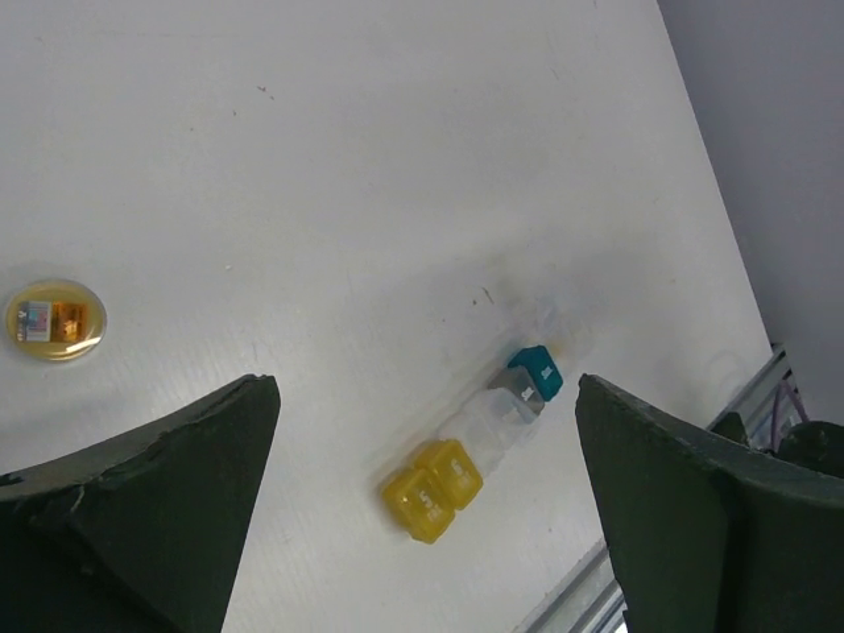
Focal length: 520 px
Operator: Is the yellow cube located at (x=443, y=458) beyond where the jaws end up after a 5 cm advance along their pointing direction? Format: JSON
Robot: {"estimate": true}
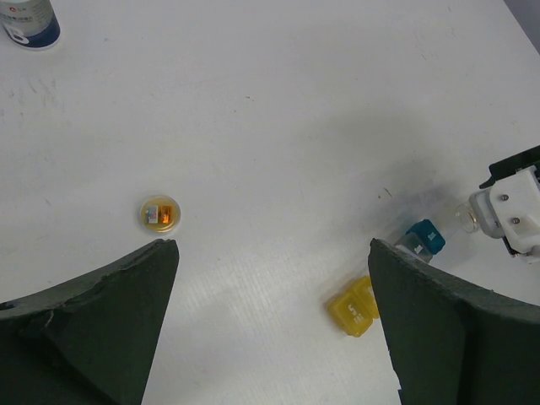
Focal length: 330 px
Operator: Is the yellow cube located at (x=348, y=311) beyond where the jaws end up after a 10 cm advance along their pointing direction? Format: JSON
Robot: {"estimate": false}
